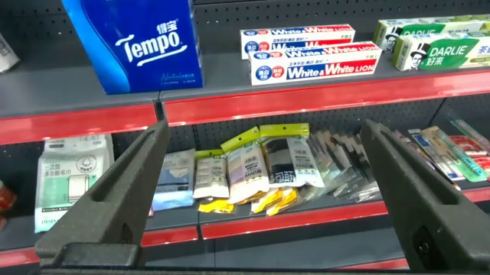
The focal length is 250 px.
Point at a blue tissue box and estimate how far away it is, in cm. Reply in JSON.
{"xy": [137, 42], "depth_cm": 35.3}
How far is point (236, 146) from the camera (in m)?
0.80
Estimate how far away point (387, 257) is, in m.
0.94
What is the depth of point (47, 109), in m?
0.38
